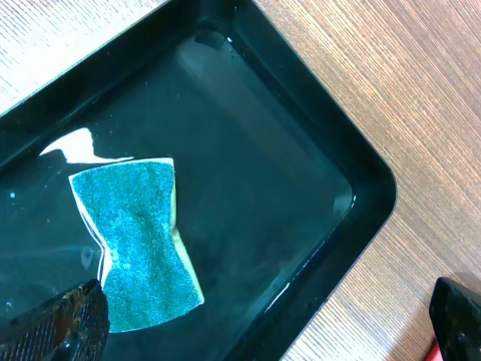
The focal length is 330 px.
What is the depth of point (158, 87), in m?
0.210
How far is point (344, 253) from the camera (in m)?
0.215
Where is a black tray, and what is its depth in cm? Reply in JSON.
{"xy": [198, 91], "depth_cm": 21.9}
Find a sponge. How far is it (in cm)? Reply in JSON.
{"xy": [122, 191], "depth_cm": 16.9}
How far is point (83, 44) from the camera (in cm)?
20.1
